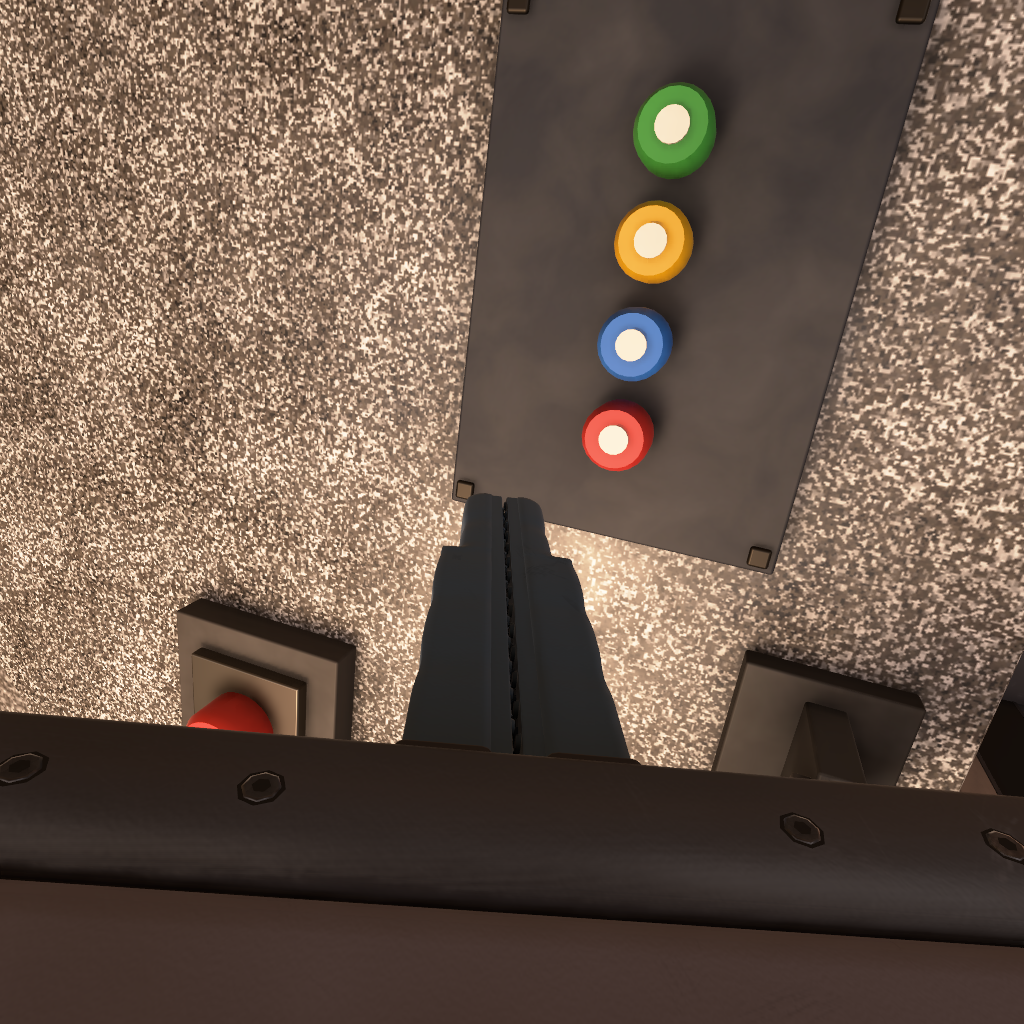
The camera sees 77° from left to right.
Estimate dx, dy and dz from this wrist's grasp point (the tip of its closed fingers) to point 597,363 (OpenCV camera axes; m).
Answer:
(0.052, -0.090, 0.157)

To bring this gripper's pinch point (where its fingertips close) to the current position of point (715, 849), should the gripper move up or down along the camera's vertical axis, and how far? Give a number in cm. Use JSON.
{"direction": "down", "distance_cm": 2.9}

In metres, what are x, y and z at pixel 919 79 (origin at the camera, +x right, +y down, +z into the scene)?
(0.192, -0.204, 0.304)

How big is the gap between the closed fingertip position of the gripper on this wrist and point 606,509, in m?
0.19

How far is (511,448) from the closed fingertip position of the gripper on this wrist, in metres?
0.19

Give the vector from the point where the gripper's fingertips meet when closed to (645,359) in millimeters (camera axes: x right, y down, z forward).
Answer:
(73, -85, 125)

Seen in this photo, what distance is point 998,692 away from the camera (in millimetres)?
370

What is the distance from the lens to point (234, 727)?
1.565ft

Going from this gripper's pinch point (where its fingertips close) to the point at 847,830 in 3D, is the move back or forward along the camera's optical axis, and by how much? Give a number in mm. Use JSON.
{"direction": "back", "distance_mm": 136}

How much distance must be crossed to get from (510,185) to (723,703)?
13.48 inches

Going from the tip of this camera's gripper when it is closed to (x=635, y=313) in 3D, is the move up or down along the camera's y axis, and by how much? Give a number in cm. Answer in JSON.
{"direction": "up", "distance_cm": 10.7}

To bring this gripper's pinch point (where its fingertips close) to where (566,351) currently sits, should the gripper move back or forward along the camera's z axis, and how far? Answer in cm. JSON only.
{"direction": "forward", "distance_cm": 16.0}

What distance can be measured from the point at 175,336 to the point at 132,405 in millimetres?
75

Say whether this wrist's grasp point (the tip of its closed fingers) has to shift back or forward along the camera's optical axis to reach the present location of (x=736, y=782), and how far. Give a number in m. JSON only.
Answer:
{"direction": "back", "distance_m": 0.131}

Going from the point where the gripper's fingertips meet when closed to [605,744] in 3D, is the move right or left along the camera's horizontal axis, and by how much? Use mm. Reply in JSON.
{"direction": "right", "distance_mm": 18}

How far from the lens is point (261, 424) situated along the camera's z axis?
47.7 cm

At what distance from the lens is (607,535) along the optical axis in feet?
1.29

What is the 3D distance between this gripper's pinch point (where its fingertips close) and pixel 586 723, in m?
0.11

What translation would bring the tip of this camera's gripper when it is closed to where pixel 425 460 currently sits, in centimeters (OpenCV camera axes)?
(-5.5, -4.1, 23.5)

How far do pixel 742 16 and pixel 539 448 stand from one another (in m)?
0.23
